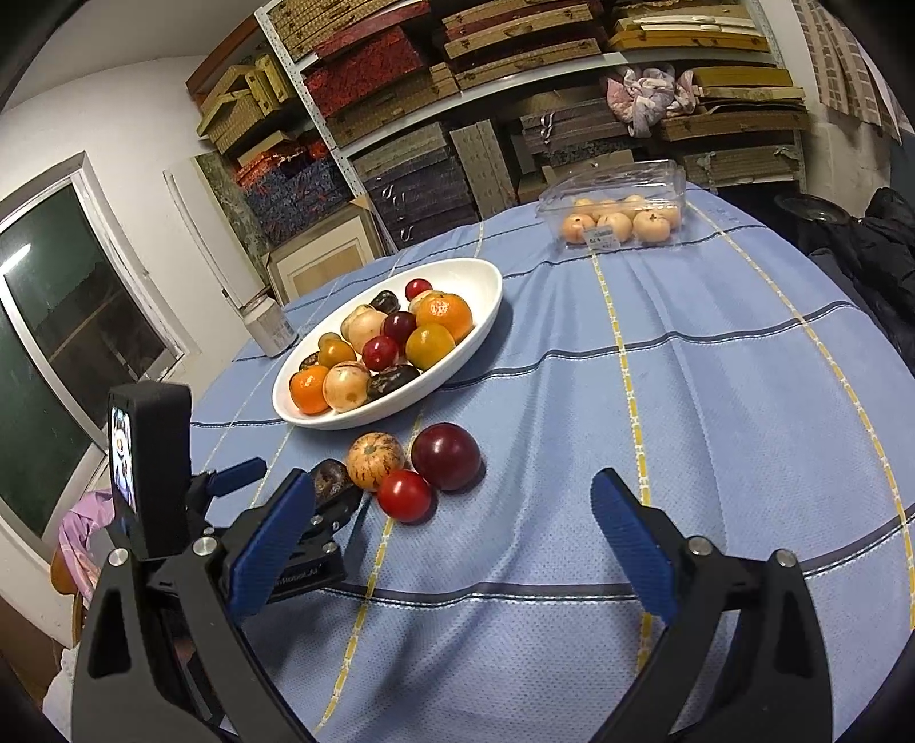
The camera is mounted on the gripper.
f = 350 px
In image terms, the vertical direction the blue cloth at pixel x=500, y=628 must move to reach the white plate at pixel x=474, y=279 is up.
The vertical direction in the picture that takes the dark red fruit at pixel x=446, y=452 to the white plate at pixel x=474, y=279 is up.
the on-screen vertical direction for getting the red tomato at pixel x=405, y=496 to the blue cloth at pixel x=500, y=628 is down
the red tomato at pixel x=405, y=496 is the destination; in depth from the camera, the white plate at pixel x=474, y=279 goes closer
